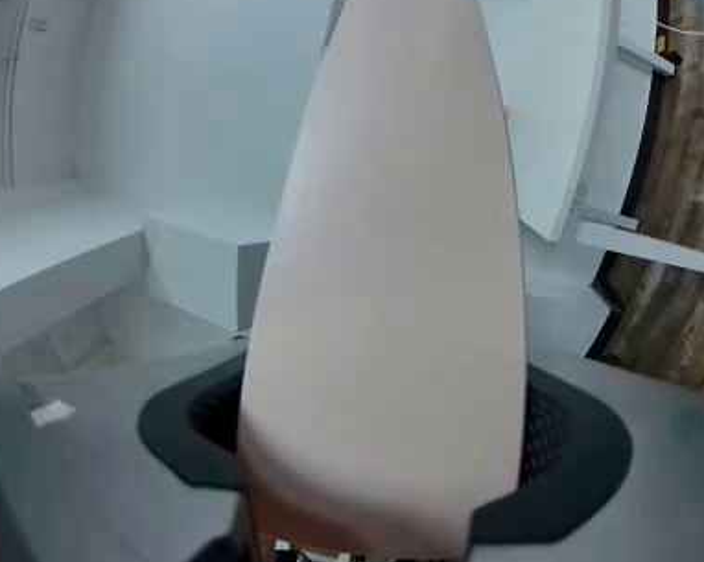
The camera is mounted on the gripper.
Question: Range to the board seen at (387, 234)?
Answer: about 2.9 inches

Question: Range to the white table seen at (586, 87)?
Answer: about 13.8 inches

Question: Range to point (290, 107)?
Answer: about 35.8 inches

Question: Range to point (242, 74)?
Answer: about 34.8 inches

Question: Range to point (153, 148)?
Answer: about 45.0 inches

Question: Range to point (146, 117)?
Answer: about 42.3 inches

